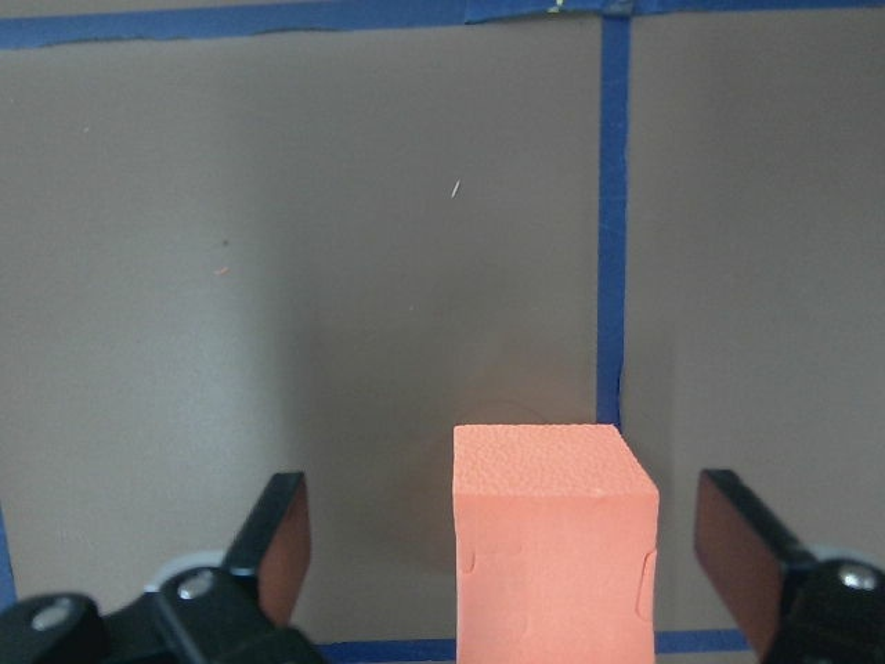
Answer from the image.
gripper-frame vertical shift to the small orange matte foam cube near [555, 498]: Down by 1.5 centimetres
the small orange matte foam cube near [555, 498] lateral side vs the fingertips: Right
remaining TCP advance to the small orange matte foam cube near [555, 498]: 2.4 centimetres
